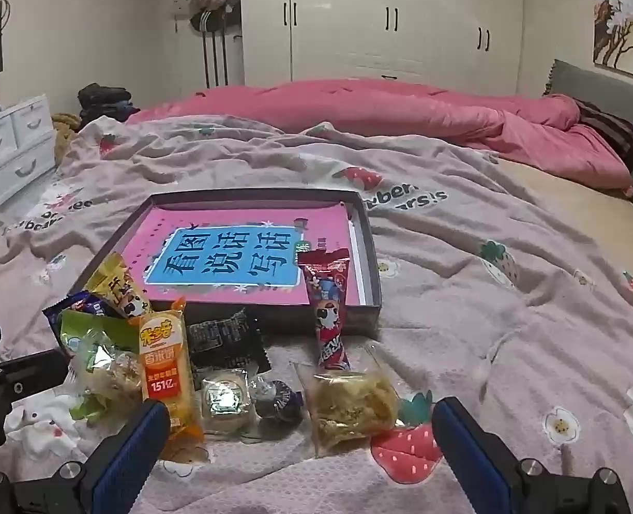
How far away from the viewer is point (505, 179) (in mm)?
513

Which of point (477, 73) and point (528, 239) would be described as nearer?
point (528, 239)

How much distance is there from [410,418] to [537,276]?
9.99 inches

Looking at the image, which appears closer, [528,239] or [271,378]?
[271,378]

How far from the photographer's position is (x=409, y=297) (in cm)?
29.9

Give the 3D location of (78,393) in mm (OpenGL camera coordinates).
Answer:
(-202, -106, -193)

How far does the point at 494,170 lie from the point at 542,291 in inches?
12.33

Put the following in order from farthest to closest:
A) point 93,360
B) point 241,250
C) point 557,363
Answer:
point 241,250 > point 557,363 > point 93,360

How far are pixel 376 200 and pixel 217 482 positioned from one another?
409 millimetres

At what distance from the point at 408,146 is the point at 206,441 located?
63.3 cm

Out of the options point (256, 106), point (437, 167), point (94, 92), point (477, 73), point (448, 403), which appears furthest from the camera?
point (477, 73)

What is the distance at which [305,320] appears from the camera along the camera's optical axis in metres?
0.253

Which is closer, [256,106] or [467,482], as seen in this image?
[467,482]

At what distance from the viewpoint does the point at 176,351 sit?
0.184 meters

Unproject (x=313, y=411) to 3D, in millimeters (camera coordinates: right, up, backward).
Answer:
(-2, -97, -184)

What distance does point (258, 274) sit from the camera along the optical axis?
321mm

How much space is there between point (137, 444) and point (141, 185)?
0.542m

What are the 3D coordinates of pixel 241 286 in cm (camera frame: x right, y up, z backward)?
(-7.3, -2.8, -30.5)

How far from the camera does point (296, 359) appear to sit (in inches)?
9.49

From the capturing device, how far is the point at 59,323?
0.212 meters

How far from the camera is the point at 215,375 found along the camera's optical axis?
204 mm

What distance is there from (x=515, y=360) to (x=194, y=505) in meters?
0.275

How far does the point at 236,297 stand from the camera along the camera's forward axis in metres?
0.292
